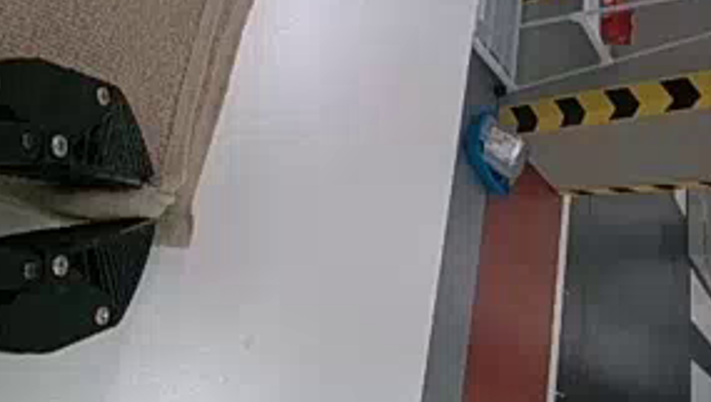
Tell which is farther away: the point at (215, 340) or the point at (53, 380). The point at (215, 340)
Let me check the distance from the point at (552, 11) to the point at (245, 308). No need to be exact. 97 inches
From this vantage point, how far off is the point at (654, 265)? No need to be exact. 180 inches
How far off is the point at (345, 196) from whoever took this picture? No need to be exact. 13 inches
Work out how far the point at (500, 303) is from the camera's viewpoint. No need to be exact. 90 inches
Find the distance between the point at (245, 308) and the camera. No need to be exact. 10 inches
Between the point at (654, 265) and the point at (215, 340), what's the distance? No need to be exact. 199 inches
